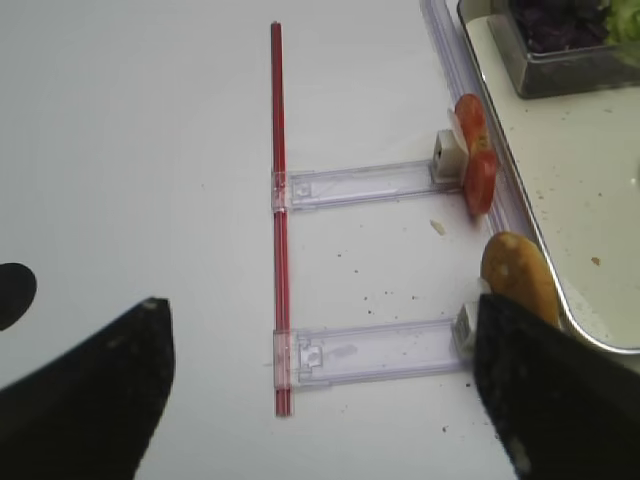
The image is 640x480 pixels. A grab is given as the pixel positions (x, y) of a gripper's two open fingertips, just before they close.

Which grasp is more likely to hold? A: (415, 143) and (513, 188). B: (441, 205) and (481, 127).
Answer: A

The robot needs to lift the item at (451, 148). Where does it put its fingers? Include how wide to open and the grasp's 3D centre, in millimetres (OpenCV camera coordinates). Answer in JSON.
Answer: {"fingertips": [[409, 164], [514, 157]], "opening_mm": 78, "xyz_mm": [106, -42, 372]}

